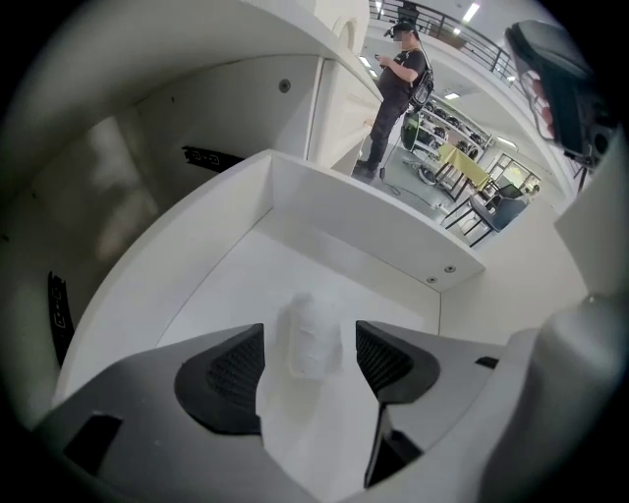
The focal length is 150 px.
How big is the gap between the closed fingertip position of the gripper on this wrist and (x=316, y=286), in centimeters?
4.8

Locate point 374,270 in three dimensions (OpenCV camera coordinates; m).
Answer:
(0.078, 0.022, 0.173)

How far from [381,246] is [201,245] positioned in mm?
190

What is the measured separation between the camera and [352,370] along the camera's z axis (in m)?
0.12

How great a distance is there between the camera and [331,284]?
0.518ft

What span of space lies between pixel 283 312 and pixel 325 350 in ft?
0.18

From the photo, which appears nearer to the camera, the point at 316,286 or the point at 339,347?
the point at 339,347

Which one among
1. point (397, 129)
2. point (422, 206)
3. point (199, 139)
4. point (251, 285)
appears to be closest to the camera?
point (251, 285)

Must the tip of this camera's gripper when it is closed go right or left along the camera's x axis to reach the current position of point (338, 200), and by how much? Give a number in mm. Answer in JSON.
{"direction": "right", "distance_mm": 21}

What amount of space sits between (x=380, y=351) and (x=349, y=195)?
135mm

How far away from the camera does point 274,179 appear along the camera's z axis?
0.547 feet

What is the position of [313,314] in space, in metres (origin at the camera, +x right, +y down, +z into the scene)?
(0.002, 0.062, 0.140)

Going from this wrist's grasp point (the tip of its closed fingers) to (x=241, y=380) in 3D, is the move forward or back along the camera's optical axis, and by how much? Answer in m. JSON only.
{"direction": "back", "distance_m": 0.049}

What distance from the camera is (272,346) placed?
120 mm

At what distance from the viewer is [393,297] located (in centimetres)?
15.9

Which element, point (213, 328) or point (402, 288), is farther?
point (402, 288)

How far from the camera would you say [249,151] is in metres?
0.18

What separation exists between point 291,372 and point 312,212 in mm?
172

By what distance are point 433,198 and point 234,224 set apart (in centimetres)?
245.2

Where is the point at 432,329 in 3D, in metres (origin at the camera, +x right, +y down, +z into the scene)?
(0.153, 0.097, 0.143)

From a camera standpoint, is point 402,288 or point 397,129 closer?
point 402,288

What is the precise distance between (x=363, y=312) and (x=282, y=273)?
96 millimetres

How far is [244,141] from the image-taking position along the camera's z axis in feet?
0.55

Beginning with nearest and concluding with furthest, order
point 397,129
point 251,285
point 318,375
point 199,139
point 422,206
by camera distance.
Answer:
1. point 318,375
2. point 251,285
3. point 199,139
4. point 422,206
5. point 397,129

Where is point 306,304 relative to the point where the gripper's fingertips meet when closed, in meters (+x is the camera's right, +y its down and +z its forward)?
(-0.013, -0.002, 0.034)

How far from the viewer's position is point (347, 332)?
13.5 cm

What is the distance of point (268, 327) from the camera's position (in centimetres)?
12.8
